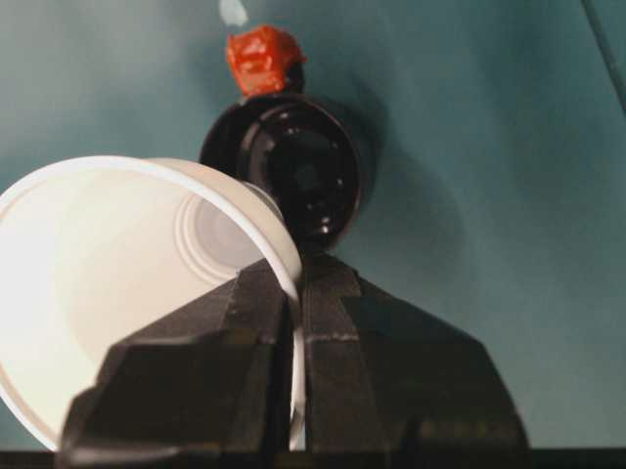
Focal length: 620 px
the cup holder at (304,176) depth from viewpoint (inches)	12.2
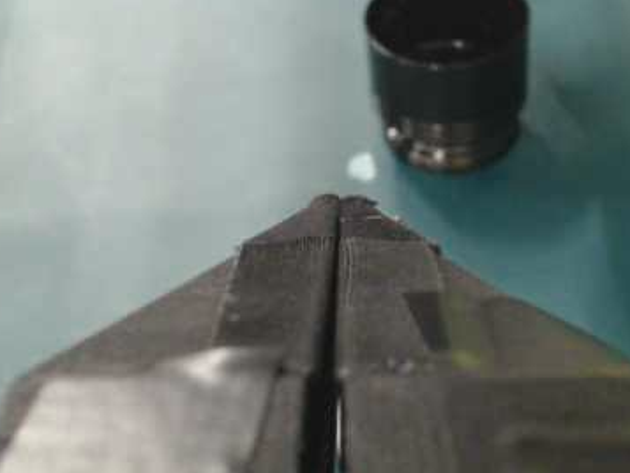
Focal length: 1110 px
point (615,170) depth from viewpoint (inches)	19.4
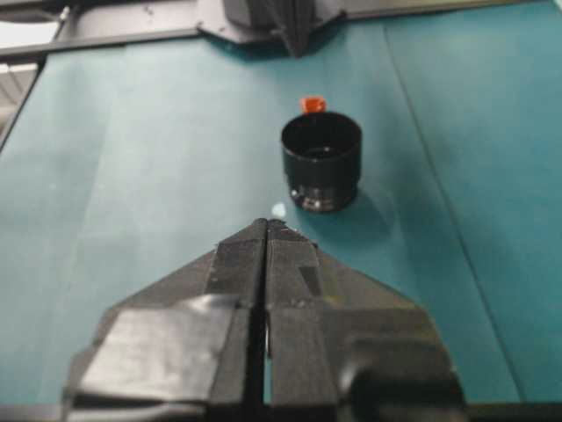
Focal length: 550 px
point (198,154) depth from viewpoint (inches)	23.2
